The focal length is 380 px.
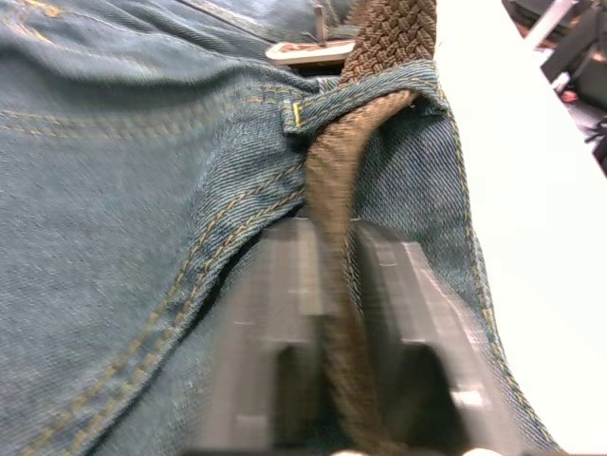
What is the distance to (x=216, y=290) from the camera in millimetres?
91

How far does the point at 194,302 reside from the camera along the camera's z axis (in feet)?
0.299

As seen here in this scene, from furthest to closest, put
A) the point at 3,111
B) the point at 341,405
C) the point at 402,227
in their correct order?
the point at 3,111 > the point at 402,227 > the point at 341,405

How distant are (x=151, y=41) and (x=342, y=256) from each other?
142 mm

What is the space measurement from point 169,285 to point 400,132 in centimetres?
7.7

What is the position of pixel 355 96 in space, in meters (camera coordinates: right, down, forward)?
(0.015, -0.037, 0.105)

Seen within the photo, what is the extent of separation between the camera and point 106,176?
4.94 inches

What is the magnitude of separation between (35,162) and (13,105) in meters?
0.032

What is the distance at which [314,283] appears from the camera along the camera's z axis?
0.220 feet

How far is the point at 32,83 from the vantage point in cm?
14.3

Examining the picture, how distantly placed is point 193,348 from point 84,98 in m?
0.114

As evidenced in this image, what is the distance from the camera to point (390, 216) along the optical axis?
4.12 inches

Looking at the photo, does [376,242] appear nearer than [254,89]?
Yes

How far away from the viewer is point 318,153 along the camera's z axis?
0.104 metres

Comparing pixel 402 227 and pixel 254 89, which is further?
pixel 254 89

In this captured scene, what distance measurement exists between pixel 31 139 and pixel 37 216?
0.122ft

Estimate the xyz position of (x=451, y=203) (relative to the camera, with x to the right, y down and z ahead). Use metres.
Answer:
(0.042, -0.007, 0.104)

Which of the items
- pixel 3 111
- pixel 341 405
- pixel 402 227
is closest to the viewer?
pixel 341 405

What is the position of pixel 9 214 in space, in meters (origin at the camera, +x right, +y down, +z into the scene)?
(-0.086, -0.004, 0.107)

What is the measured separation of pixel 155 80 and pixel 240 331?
0.410 ft

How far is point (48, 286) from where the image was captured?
0.315ft

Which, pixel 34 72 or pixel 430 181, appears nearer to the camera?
pixel 430 181

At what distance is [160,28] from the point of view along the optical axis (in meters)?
0.184
